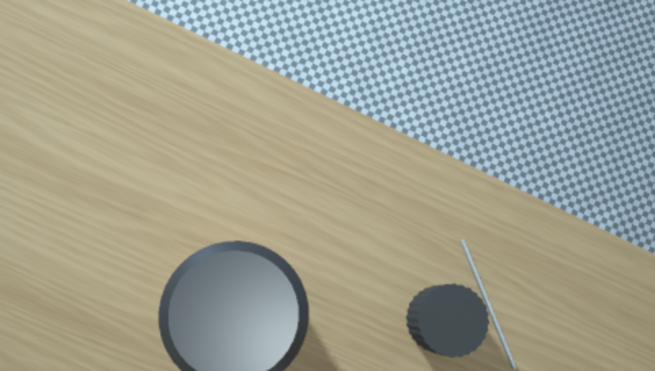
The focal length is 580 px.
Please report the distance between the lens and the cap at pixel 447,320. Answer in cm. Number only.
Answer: 31.3
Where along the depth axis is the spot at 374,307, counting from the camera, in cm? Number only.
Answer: 33.9
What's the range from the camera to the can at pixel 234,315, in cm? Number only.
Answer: 20.2
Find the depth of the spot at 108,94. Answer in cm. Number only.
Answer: 35.0
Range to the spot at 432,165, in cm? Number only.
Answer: 36.0
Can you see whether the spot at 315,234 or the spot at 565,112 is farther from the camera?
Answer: spot at 565,112
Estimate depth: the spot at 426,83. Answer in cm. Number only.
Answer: 139.8
